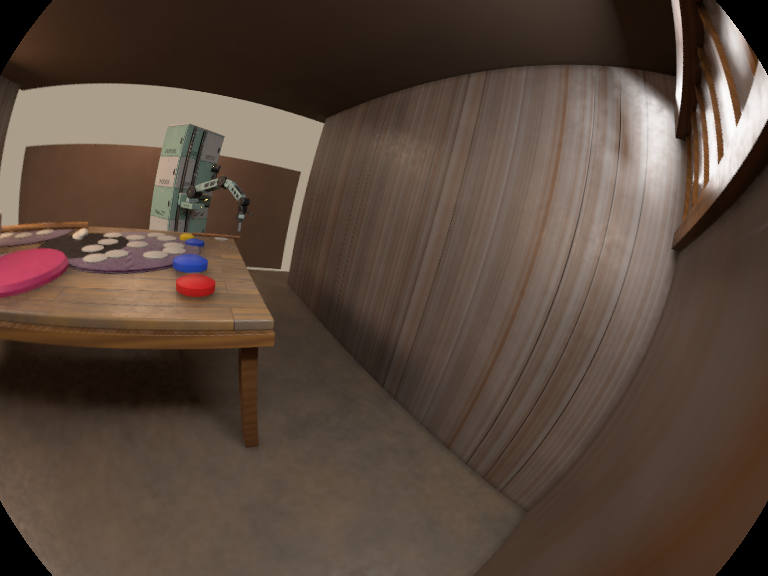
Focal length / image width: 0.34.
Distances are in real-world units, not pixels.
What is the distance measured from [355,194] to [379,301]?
1.01m

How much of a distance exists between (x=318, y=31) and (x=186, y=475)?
8.328 ft

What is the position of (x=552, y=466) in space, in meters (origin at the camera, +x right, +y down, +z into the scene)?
(0.813, 0.861, 0.888)

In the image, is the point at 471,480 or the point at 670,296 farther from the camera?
the point at 471,480

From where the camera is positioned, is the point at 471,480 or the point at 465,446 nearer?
the point at 471,480

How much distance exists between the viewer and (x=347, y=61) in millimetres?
1469

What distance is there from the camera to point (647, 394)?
1.385ft

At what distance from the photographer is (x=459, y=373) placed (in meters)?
1.38

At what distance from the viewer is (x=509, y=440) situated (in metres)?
1.09

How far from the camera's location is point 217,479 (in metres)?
0.79

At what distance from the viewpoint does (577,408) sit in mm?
860

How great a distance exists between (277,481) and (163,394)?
0.86 meters

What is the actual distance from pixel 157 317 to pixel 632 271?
1.72m

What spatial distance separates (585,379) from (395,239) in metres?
1.45

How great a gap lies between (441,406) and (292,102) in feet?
11.13

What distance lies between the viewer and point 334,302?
2457 mm

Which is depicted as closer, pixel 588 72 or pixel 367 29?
pixel 588 72

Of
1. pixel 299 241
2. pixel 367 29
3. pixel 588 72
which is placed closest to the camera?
pixel 588 72

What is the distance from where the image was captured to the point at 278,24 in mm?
988

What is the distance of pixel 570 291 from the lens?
3.098 feet

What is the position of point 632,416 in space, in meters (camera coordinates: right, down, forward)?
(0.713, 0.369, 0.453)

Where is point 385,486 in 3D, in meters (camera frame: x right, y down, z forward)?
(0.007, 0.976, 1.048)

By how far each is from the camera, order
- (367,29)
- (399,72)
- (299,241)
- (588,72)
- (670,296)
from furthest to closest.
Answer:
(299,241), (399,72), (367,29), (588,72), (670,296)
